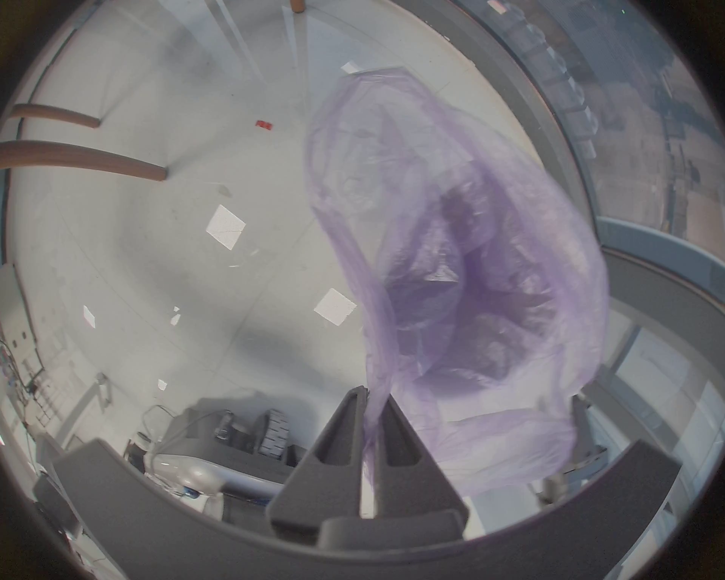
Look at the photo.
how far away is the point at (314, 144) from the camera in this shot
A: 393 millimetres B: 109 millimetres C: 168 millimetres D: 257 millimetres
D: 257 millimetres
